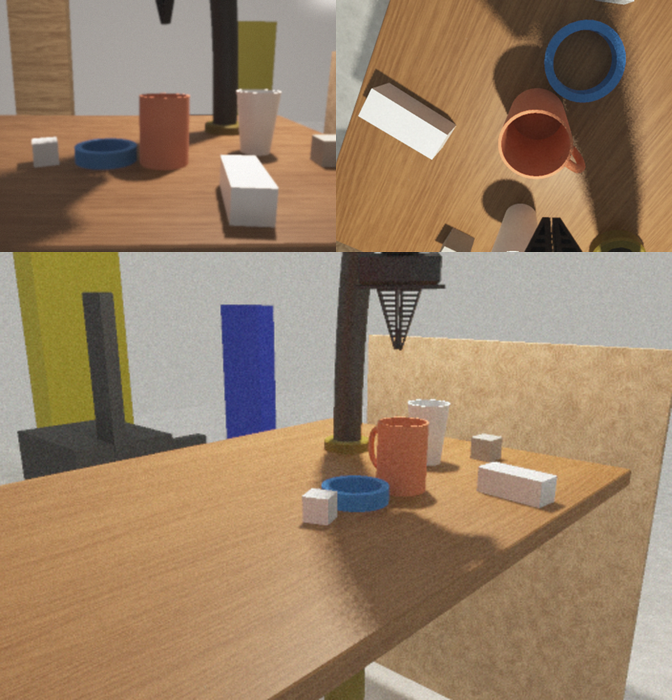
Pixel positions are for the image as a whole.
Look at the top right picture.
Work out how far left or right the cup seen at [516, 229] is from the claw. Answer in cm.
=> left: 3.8 centimeters
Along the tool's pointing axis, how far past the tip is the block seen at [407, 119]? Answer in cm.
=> ~17.1 centimeters
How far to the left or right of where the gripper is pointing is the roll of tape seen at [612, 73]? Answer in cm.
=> right: 8.2 centimeters
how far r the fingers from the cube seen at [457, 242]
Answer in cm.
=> ~30.0 centimeters
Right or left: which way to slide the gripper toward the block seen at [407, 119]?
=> left
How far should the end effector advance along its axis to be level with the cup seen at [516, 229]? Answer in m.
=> ~0.149 meters
